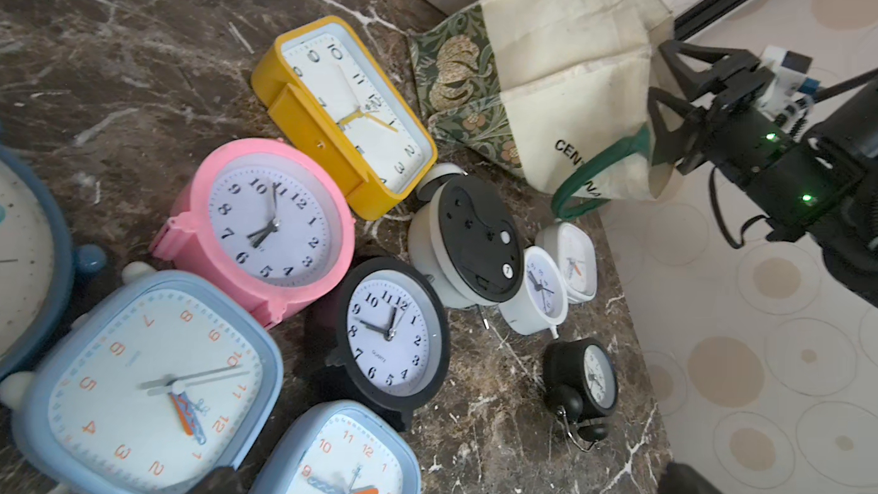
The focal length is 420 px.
Q: The black alarm clock located at (x=376, y=333) stays put; to reach it, must the canvas bag located at (x=536, y=70) move farther from the camera or closer to it?
A: closer
Q: In the camera view, which way is the black alarm clock located at (x=376, y=333) from the canvas bag located at (x=536, y=70): left or right?
A: left
Q: Imagine someone sliding the yellow clock located at (x=322, y=86) over to the canvas bag located at (x=536, y=70). Right or left, in the image?
A: right
Q: The yellow clock located at (x=322, y=86) is the goal: which vertical direction on screen gets the black alarm clock located at (x=376, y=333) there?
A: up
Q: Based on this camera view, which vertical direction (down or up) increases the gripper's clearance from the canvas bag located at (x=536, y=70)?
A: down
